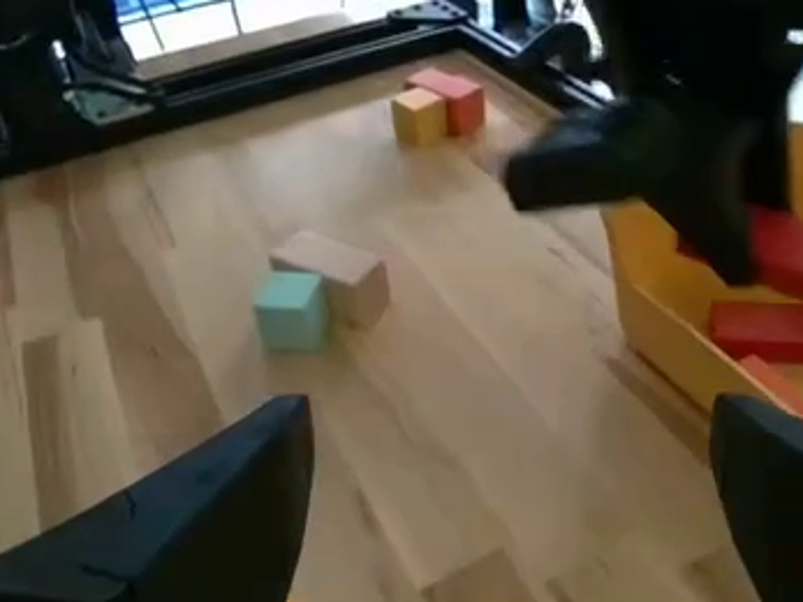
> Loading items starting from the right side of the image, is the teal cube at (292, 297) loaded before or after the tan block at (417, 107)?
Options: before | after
after
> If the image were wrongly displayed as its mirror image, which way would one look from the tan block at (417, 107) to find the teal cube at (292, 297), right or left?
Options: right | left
right
